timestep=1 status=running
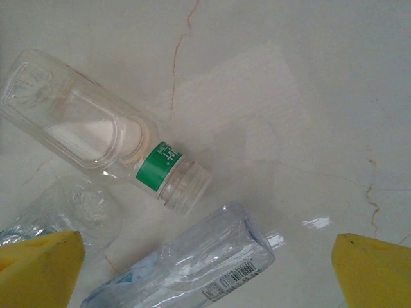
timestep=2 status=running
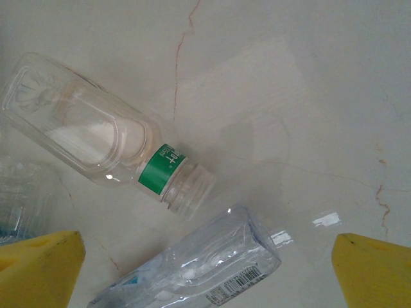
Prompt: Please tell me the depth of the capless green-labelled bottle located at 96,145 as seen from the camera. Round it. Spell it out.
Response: Seventeen centimetres

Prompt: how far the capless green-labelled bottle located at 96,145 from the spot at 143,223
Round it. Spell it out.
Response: Nine centimetres

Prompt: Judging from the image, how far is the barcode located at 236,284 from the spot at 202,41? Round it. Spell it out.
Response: Nineteen centimetres

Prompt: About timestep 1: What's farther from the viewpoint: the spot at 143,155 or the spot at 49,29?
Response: The spot at 49,29

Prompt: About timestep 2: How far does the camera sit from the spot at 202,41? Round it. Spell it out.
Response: Twenty-one centimetres

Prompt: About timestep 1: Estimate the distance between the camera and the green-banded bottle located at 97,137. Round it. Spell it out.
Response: Seventeen centimetres

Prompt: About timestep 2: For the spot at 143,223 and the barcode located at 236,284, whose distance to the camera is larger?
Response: The spot at 143,223

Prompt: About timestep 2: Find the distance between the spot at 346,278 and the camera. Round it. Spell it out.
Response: Nine centimetres

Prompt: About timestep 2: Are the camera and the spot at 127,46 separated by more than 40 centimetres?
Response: No

